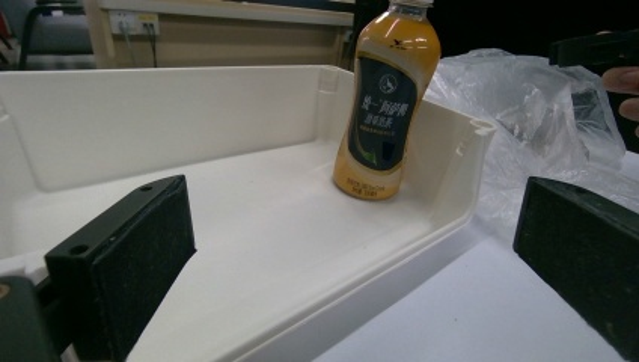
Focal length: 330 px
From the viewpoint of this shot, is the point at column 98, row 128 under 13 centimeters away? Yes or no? No
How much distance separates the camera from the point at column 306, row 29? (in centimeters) 175.8 centimeters
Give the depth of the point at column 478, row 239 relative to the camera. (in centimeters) 25.2 centimeters
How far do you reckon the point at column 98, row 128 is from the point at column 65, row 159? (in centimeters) 3.1 centimeters
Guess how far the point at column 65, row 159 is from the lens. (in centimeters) 23.2 centimeters
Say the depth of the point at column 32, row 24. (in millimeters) 2318 millimeters
